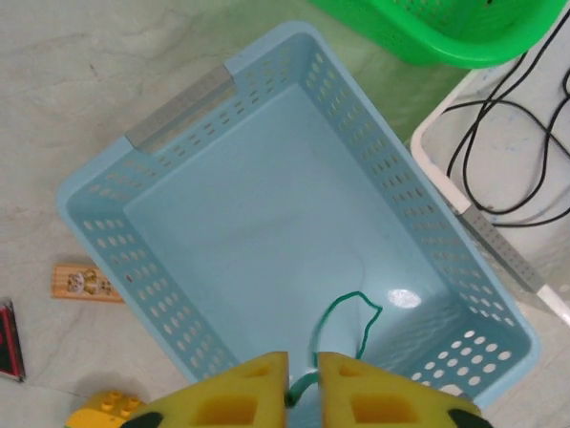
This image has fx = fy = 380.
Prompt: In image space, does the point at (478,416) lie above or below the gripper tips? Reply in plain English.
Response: In the image, the point at (478,416) is below the gripper tips.

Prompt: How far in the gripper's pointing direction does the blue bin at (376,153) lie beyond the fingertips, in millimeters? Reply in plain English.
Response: 216 mm ahead.

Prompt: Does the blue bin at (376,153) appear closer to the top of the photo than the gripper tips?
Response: Yes.

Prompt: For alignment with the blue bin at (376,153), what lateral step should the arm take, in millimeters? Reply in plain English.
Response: Maybe 58 mm to the right.

